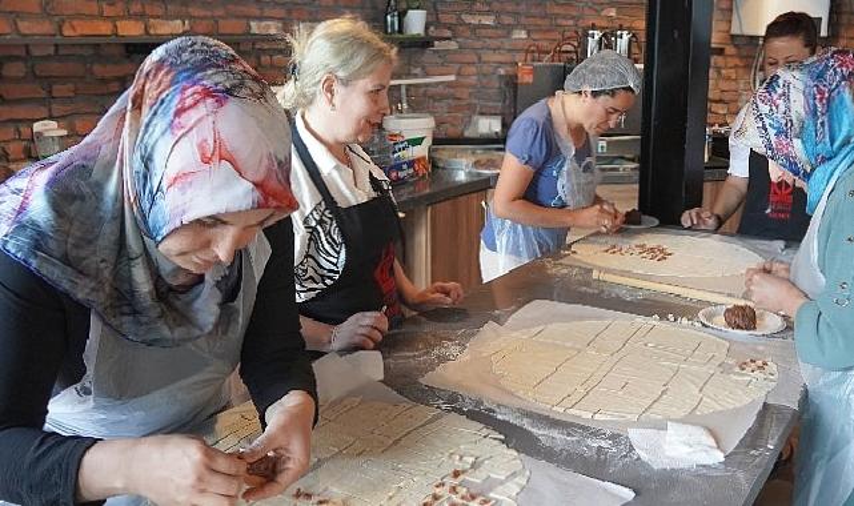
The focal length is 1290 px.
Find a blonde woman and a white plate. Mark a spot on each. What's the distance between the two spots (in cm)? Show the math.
Blonde woman: pixel (347, 191), depth: about 277.8 cm
White plate: pixel (761, 328), depth: about 277.8 cm
Gap in the image plane: about 93.9 cm
Depth gap = 277.8 - 277.8 = 0.0 cm
Total distance = sqrt(gap in the image plane^2 + depth gap^2) = sqrt(93.9^2 + 0.0^2) = 93.9 cm
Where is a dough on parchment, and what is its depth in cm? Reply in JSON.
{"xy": [625, 369], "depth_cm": 258.2}
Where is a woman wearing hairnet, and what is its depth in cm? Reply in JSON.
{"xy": [556, 165], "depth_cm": 358.0}
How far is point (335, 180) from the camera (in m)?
2.77
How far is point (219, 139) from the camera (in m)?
2.00
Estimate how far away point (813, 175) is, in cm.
271.8
